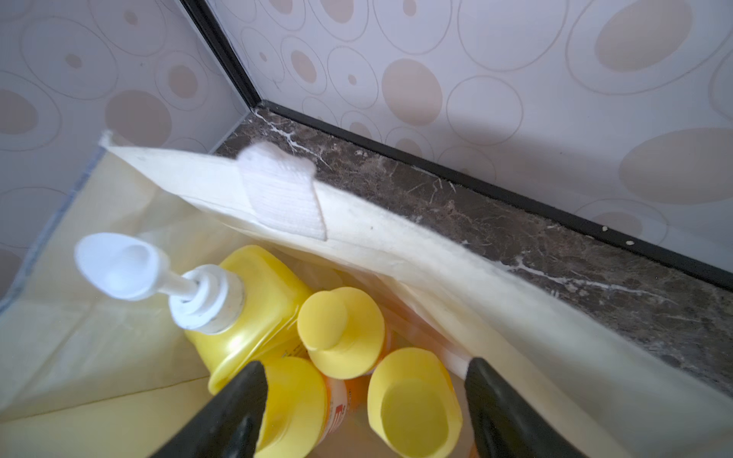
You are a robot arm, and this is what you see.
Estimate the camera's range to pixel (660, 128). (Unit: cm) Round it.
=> 26 cm
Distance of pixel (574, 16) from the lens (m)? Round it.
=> 0.24 m
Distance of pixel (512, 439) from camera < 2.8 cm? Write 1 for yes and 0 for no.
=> 0
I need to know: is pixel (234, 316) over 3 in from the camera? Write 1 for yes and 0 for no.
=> 1
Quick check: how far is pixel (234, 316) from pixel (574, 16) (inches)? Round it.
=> 14 in
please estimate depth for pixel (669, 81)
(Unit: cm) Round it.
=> 23 cm
